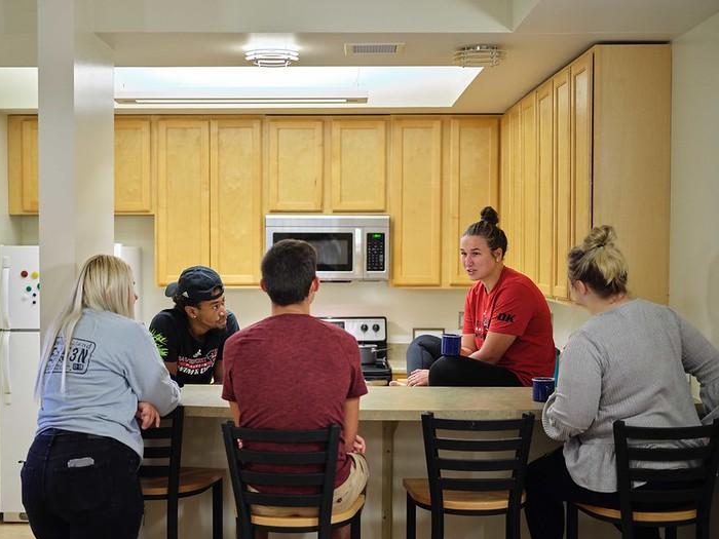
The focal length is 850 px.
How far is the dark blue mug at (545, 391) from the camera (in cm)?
289.1
